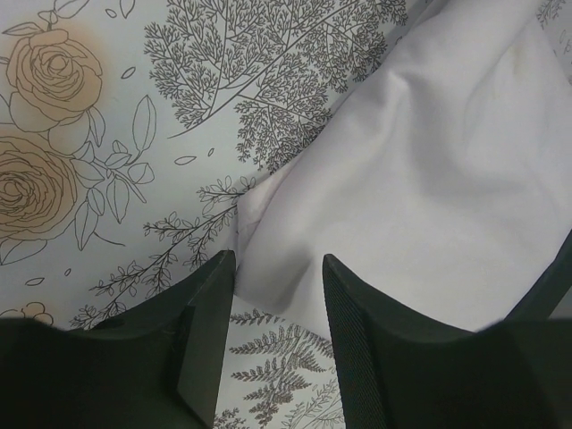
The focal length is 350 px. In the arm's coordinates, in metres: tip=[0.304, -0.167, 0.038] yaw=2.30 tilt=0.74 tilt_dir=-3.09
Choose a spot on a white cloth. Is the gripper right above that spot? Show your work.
White cloth: pixel (433, 183)
Where the gripper would land: (268, 254)
Error right in the picture ≈ 0.091 m
Error up in the picture ≈ 0.024 m
Picture right, in the arm's axes = (cos(yaw), sin(yaw)) = (cos(2.30), sin(2.30)) = (-0.666, 0.746)
Picture up, in the arm's axes = (-sin(yaw), cos(yaw)) = (-0.746, -0.666)
Move = error right × picture right + error up × picture up = 0.091 × (-0.666, 0.746) + 0.024 × (-0.746, -0.666) = (-0.079, 0.052) m
Goal = tip + move = (0.304, -0.167) + (-0.079, 0.052) = (0.225, -0.115) m
Distance to move = √((-0.079)² + 0.052²) = 0.095 m
Lined up (within 0.02 m)? 0.095 ≥ 0.02, so no
